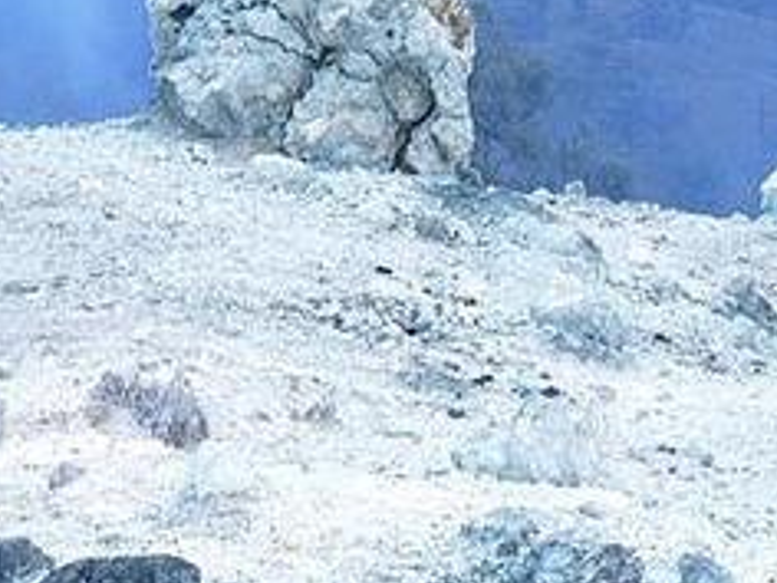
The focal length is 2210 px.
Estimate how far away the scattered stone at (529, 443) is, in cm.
485.5
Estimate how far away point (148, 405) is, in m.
5.10
